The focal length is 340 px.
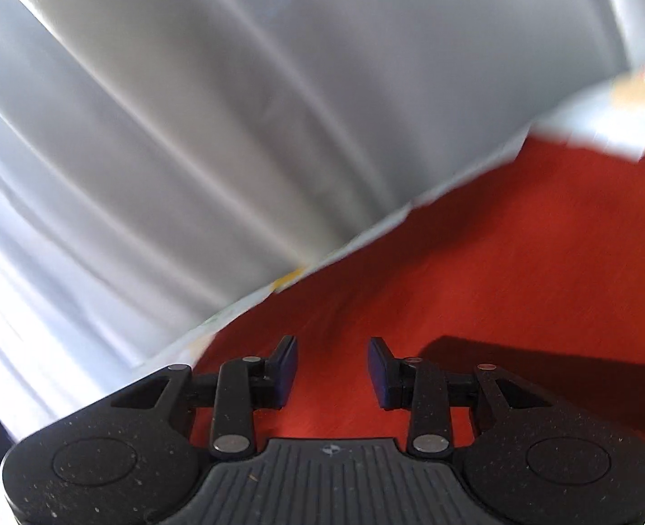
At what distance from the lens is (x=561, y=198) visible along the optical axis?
152 mm

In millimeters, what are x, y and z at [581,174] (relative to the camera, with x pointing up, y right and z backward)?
(53, 152, -151)

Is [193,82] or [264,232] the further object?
[264,232]

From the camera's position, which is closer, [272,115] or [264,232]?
[272,115]

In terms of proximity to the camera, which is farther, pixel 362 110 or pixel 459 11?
pixel 362 110

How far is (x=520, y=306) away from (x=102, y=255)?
59.7 cm

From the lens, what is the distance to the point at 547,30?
21.3cm

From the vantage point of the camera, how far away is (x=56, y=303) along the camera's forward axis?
0.612 meters

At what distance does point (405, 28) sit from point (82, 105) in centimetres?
37.9

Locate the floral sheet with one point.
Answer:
(644, 90)

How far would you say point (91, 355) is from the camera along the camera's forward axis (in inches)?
26.49

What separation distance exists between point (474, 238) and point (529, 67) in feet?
0.707

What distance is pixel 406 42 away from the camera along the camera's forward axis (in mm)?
259

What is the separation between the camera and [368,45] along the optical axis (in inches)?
10.44

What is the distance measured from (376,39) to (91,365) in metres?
0.886

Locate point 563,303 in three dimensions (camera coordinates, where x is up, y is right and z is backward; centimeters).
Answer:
(-1.7, 10.4, -11.8)

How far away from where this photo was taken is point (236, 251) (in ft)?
1.477

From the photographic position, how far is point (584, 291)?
11.2 centimetres
